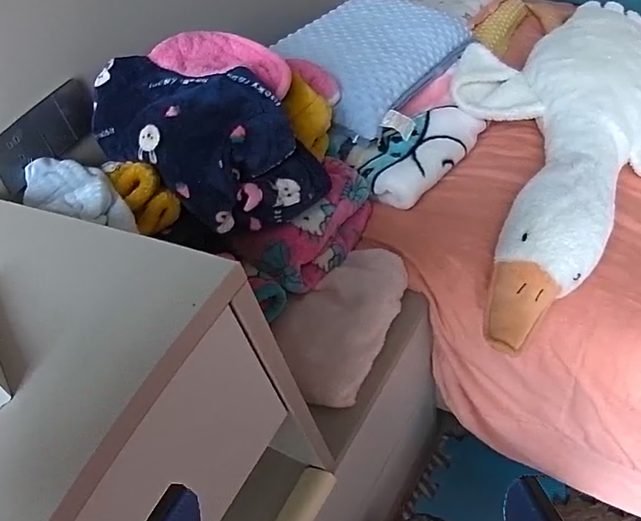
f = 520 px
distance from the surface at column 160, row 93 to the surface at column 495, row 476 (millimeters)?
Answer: 870mm
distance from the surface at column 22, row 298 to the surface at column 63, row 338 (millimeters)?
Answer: 84mm
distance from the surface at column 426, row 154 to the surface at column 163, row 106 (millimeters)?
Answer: 383mm
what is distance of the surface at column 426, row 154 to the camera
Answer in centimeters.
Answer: 74.9cm
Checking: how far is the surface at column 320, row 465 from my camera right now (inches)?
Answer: 21.0in
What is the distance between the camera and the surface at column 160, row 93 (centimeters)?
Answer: 59.7cm
